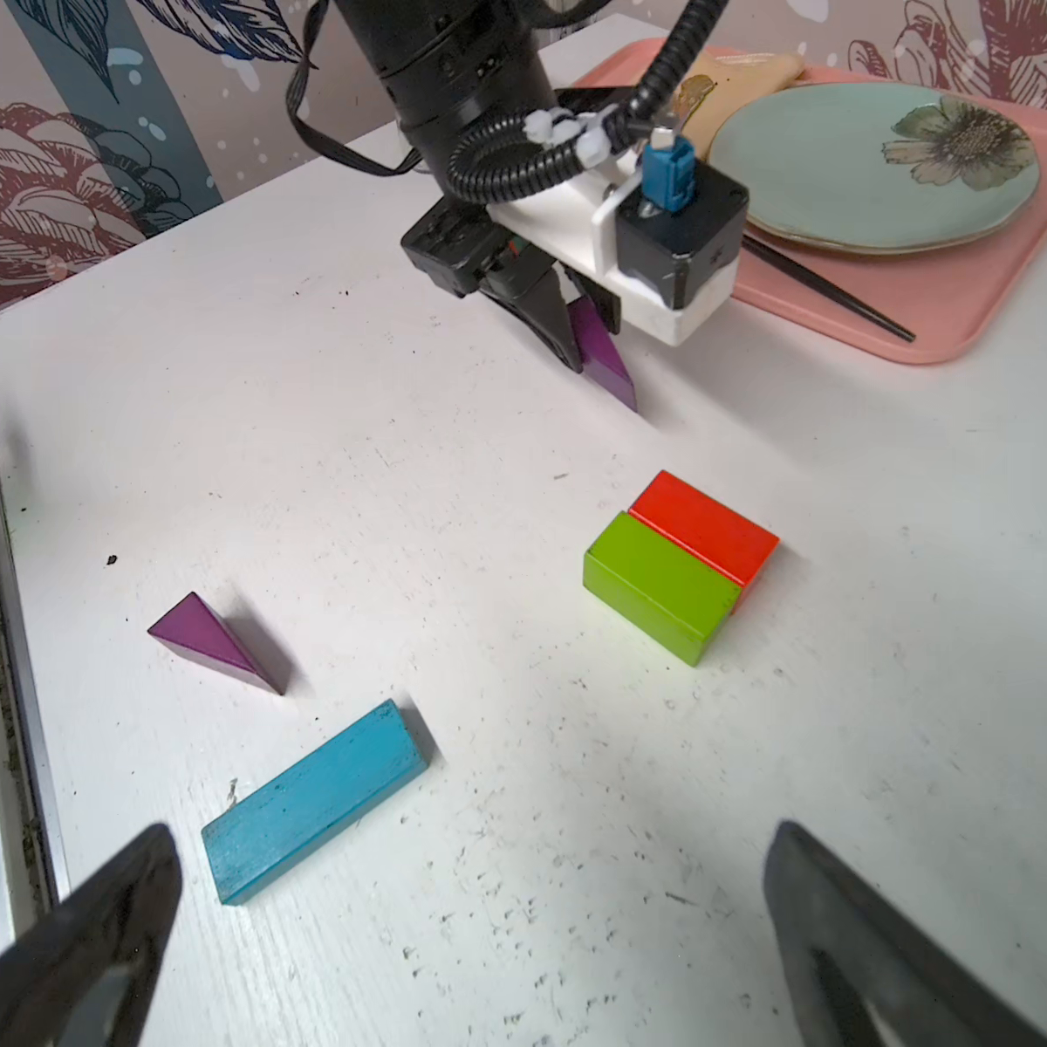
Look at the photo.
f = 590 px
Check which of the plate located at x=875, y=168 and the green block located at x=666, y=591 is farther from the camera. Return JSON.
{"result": "plate"}
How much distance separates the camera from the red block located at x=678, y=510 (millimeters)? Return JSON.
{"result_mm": 268}
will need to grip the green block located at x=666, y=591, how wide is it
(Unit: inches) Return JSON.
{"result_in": 1.5}
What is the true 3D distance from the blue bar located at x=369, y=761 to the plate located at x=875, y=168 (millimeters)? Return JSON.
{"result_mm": 488}
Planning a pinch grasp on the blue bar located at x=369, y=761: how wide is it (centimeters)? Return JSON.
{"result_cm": 3.2}
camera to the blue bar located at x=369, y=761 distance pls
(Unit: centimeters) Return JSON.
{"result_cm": 24.4}
